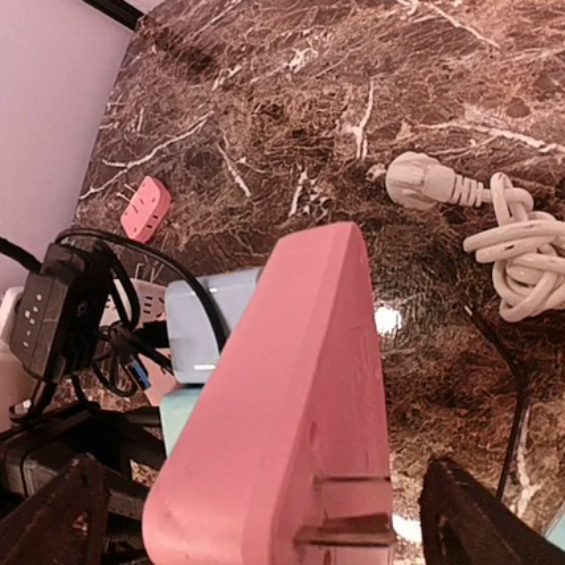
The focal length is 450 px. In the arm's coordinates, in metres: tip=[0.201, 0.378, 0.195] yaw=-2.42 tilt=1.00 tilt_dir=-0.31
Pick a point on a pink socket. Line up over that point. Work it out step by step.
Pink socket: at (290, 373)
Spot straight below the gripper: (266, 485)
Error right in the picture ~ 0.002 m
Error up in the picture ~ 0.026 m
Picture right, in the arm's axes = (cos(yaw), sin(yaw)) = (cos(-2.42), sin(-2.42)) = (-0.751, -0.661)
Picture up, in the arm's axes = (-sin(yaw), cos(yaw)) = (0.661, -0.751)
Move = error right * picture right + error up * picture up = 0.002 * (-0.751, -0.661) + 0.026 * (0.661, -0.751) = (0.016, -0.021) m
Goal = tip + move = (0.201, 0.378) + (0.016, -0.021) = (0.217, 0.357) m
Distance to move = sqrt(0.016**2 + (-0.021)**2) = 0.026 m
Lined up before moving (within 0.02 m)? 0.026 >= 0.02, so no
